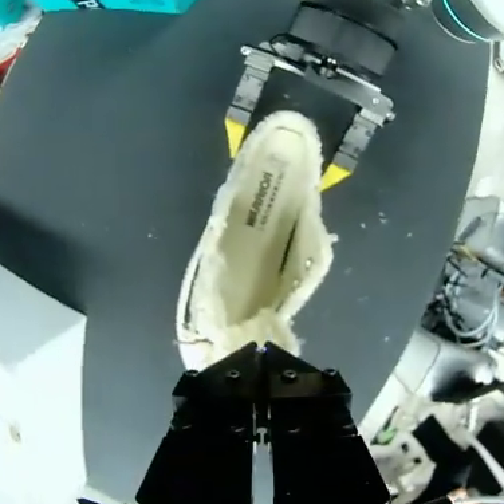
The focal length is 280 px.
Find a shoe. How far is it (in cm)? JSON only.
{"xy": [267, 237], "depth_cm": 26.4}
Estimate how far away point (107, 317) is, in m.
0.28
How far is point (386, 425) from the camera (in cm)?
112.3
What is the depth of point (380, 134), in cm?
27.6
